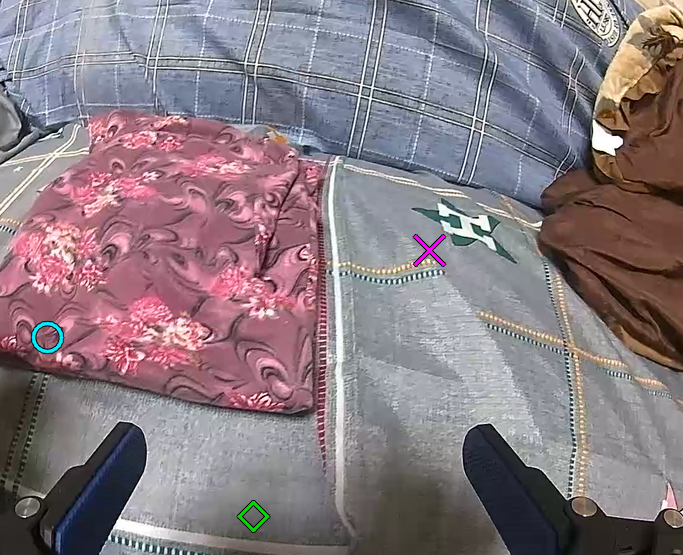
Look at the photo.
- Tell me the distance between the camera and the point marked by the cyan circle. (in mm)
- 166 mm
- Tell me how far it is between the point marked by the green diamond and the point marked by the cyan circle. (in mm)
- 148 mm
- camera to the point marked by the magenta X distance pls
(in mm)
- 300 mm
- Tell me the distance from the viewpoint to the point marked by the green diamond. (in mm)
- 147 mm
